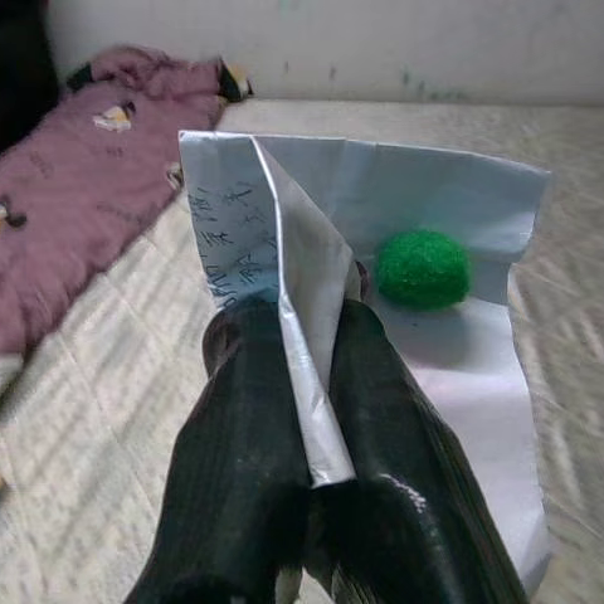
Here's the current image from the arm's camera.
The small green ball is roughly 2.1 cm across.
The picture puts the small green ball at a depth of 11.0 cm.
